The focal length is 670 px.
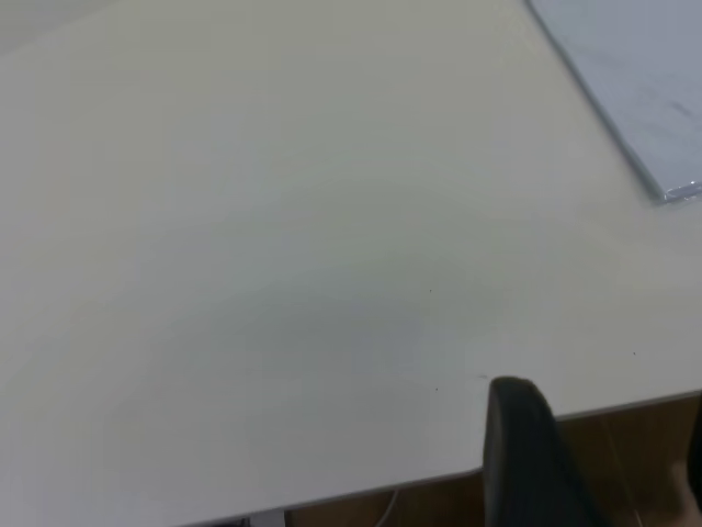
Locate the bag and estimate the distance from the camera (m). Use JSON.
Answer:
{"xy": [636, 88], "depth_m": 0.562}

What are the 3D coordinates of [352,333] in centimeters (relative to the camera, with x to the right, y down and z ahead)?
(-0.4, 4.6, 49.4)

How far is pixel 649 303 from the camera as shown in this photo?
0.489 metres

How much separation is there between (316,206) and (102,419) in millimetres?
224

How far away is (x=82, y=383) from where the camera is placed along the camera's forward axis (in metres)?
0.492

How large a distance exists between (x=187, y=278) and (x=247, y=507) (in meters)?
0.178

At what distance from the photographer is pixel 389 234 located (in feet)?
1.724

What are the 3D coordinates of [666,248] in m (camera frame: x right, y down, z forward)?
(0.229, -0.017, 0.505)

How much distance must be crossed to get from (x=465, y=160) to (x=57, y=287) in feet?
1.106

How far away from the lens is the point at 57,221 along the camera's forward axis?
55.0cm

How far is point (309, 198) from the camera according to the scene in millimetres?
543

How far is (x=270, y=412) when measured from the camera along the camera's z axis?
1.556 feet

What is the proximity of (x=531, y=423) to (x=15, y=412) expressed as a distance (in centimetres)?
47.6

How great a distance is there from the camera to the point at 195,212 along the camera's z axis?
1.787ft

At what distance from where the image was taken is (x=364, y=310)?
1.643 feet
